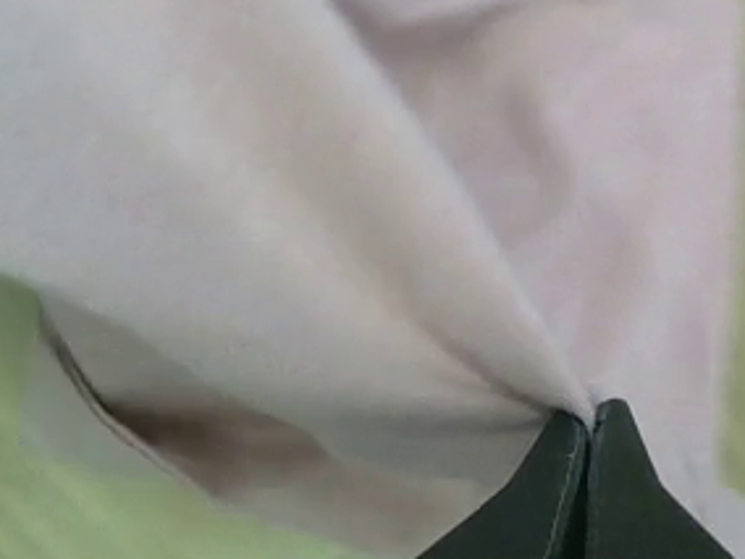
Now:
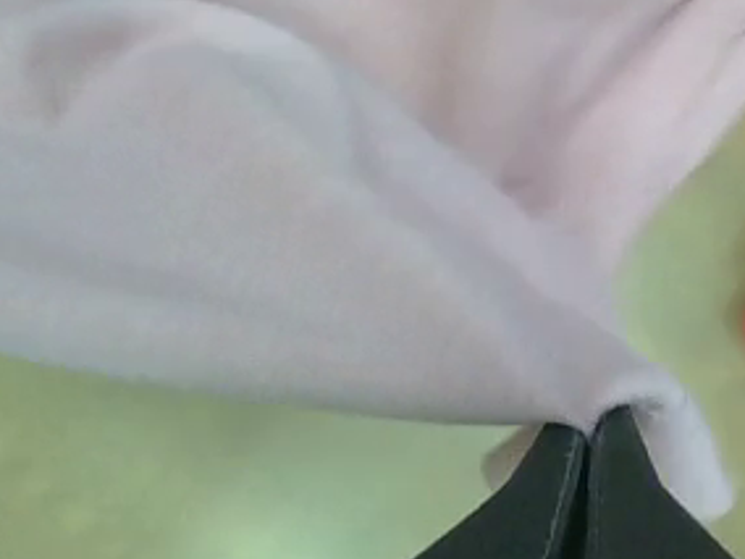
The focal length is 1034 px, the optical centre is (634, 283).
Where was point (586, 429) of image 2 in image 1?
on the gripper
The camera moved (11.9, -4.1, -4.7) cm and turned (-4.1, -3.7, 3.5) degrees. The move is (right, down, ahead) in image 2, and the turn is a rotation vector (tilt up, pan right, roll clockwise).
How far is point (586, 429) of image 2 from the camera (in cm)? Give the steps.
Same point in image 1: it moves with the camera, so can't triangulate
Depth by eye ≈ 13.1 cm
